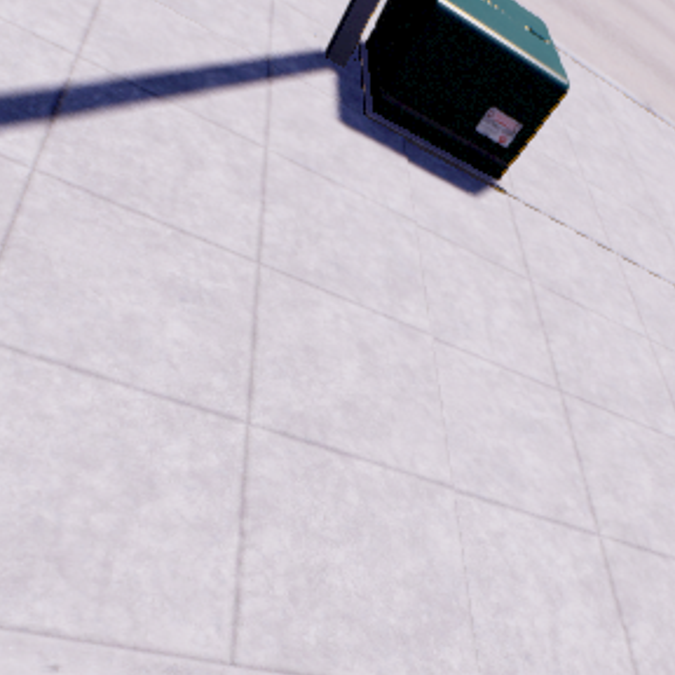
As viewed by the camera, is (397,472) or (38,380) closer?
(38,380)

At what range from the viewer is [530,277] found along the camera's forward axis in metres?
6.41

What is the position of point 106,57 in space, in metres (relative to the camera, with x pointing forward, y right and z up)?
(5.32, -1.44, 1.71)

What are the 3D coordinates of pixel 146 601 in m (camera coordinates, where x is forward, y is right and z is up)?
(2.83, -0.74, -1.04)

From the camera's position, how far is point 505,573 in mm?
3885

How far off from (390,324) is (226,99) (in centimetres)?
208

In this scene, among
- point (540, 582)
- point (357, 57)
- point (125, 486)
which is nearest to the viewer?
point (125, 486)

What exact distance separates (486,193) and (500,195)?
8.0 inches

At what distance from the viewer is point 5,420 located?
3.11 metres

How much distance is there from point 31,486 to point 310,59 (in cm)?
499

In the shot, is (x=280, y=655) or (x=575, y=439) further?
(x=575, y=439)

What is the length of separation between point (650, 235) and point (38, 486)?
24.7 ft

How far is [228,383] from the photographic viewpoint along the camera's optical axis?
385 cm

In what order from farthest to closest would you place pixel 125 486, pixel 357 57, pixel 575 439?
pixel 357 57
pixel 575 439
pixel 125 486

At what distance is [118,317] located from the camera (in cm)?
380

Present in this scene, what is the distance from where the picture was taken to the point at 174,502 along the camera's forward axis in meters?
3.20

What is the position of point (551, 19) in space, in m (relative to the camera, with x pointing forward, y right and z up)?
(13.81, 3.72, 5.23)

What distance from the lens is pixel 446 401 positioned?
4.67 m

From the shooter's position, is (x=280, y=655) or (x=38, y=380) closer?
(x=280, y=655)

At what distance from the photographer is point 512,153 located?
707 cm

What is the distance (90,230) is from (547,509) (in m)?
3.02

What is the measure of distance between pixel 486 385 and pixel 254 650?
8.79 feet

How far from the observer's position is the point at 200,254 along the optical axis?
4435 mm
